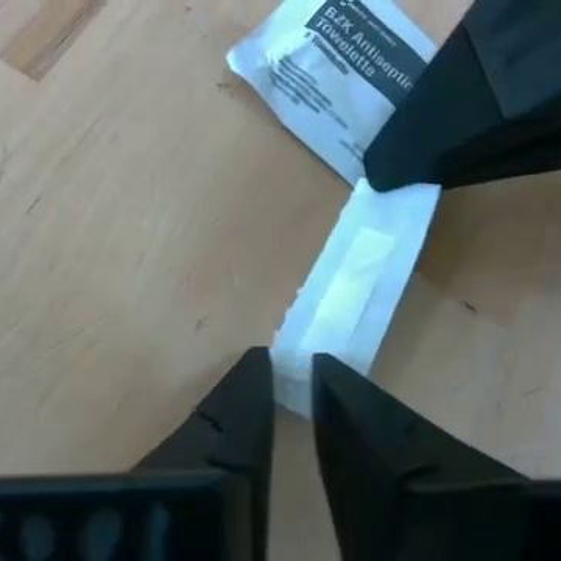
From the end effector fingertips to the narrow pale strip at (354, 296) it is 2cm.
